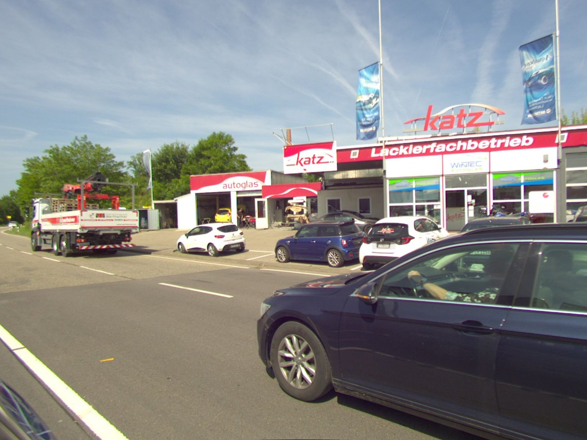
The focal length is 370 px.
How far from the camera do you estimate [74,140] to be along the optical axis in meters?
49.8

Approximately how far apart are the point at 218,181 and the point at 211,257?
59.7 ft

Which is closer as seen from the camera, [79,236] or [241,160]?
[79,236]

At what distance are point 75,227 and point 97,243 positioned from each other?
1.42 meters

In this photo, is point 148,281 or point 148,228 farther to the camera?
point 148,228

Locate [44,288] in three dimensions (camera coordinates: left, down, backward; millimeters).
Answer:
(6021, 1601, -9035)

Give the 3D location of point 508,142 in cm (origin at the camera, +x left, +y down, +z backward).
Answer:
(-986, -347, -1648)

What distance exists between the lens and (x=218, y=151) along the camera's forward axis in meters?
42.3

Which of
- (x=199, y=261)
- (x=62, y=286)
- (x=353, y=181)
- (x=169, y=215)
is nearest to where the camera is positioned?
(x=62, y=286)

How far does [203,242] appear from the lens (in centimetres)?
1679

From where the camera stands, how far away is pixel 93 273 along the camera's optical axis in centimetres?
1182

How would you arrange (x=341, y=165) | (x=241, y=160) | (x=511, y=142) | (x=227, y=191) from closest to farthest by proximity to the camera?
(x=511, y=142), (x=341, y=165), (x=227, y=191), (x=241, y=160)

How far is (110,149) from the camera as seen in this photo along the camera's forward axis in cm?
5095

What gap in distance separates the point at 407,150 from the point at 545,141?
5951mm

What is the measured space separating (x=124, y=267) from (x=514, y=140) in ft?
56.5

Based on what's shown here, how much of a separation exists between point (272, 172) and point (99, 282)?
74.1 feet

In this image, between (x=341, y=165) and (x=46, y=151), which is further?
(x=46, y=151)

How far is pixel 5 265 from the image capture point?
14.6m

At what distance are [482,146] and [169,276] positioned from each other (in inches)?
579

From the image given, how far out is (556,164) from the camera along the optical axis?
15.9 meters

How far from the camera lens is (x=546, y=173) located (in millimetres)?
16192

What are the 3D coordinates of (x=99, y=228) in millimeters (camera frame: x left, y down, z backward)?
(8001, 338, -15373)

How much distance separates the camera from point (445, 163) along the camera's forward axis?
57.2 ft
